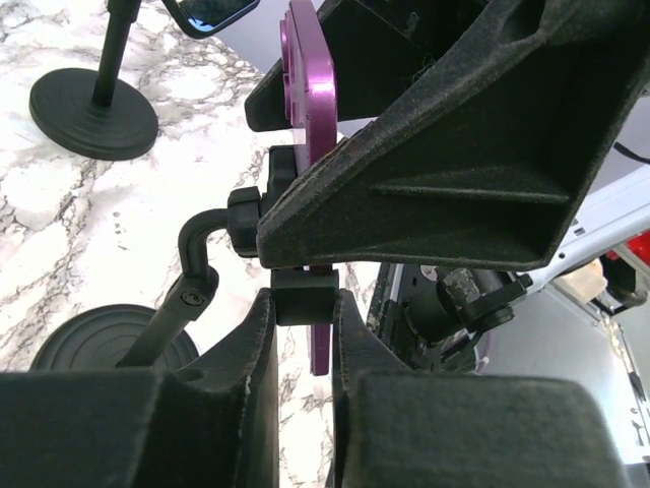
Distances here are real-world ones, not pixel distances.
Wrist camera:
Straight-line distance, pixel (96, 331) to pixel (293, 165): 0.21 metres.
Comparing pixel (293, 165) with pixel (96, 331), the nearer to the camera is pixel (293, 165).
The range from the camera to pixel (210, 206) is 0.42 metres.
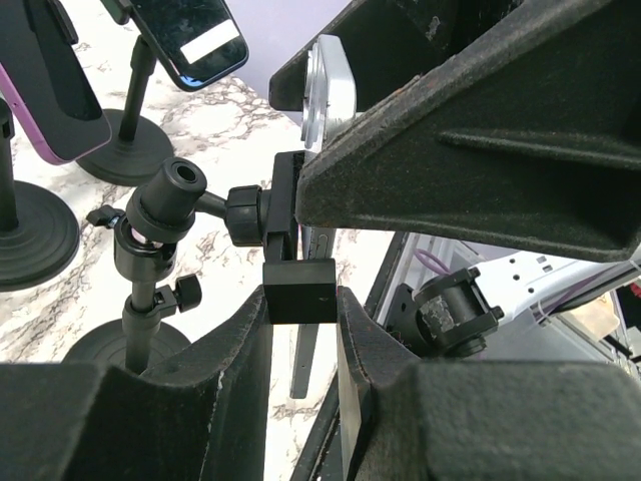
Straight-line distance, pixel (334, 62) to pixel (414, 192): 0.05 metres.
Comparing pixel (312, 440) with pixel (424, 158), the nearer to the camera is pixel (424, 158).
The range from the camera to pixel (239, 127) is 0.60 metres.
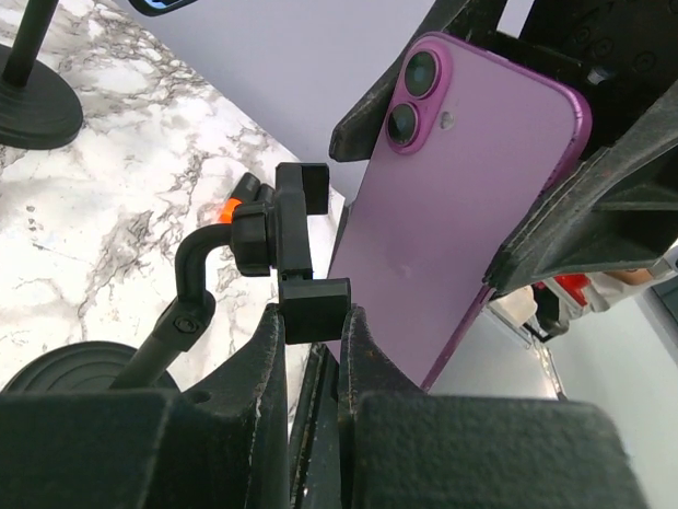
Straight-line distance, pixel (457, 278) to pixel (288, 223): 0.06 metres.
Comparing pixel (288, 223) with pixel (564, 279), the nearer to the camera is pixel (288, 223).
The range from the camera to pixel (506, 326) is 0.87 metres.
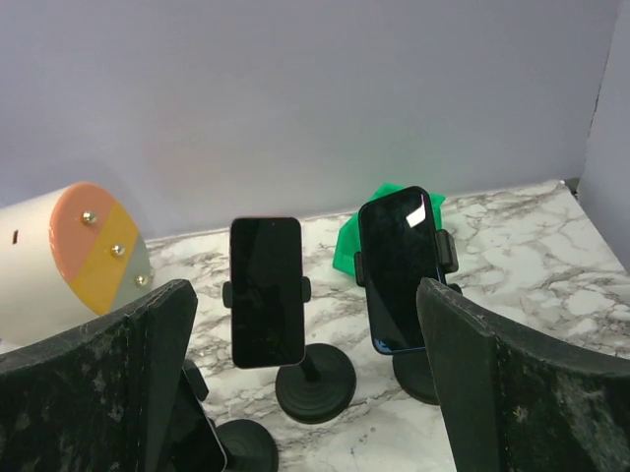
Straight-line distance, pixel (376, 150) to pixel (210, 40): 0.33 metres.
Comparing pixel (258, 346) with pixel (169, 41), the nearer to the camera is pixel (258, 346).
The range from the camera to pixel (233, 368) is 0.58 metres.
